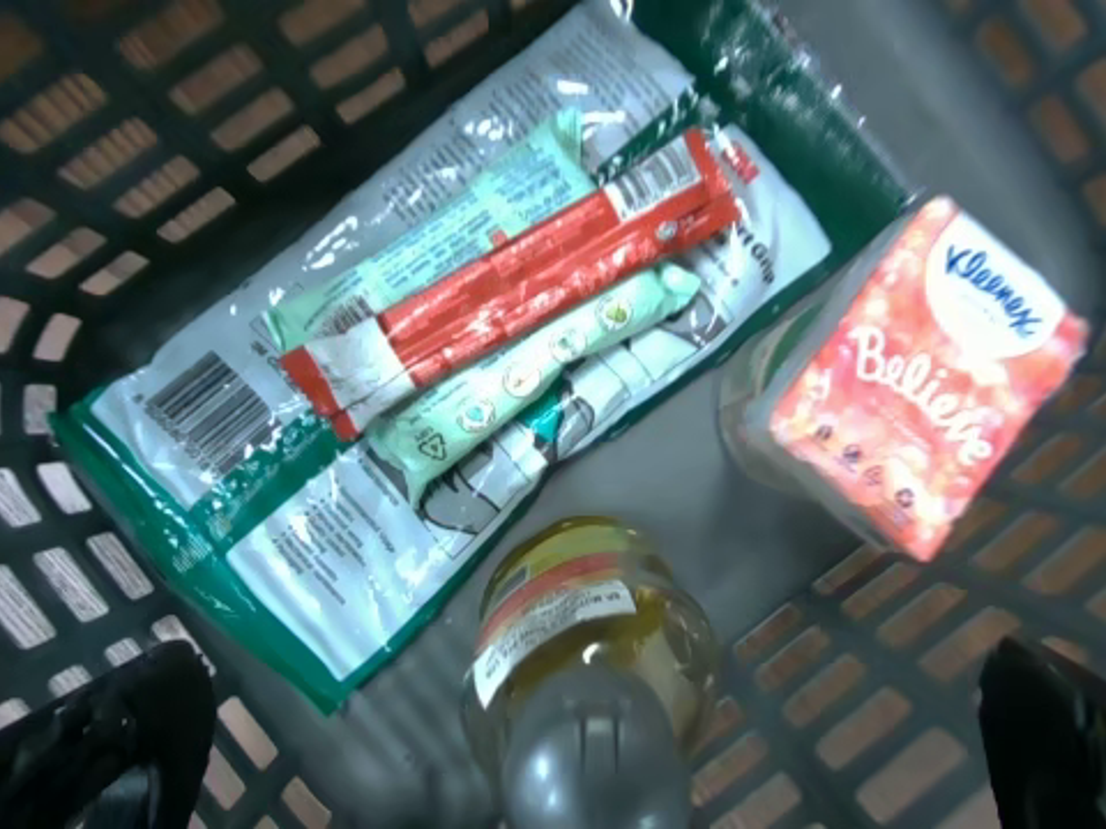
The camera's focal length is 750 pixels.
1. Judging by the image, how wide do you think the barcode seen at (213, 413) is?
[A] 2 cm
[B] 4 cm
B
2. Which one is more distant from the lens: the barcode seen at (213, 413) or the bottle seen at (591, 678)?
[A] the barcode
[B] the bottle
A
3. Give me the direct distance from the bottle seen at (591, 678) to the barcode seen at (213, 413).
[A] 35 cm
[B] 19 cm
B
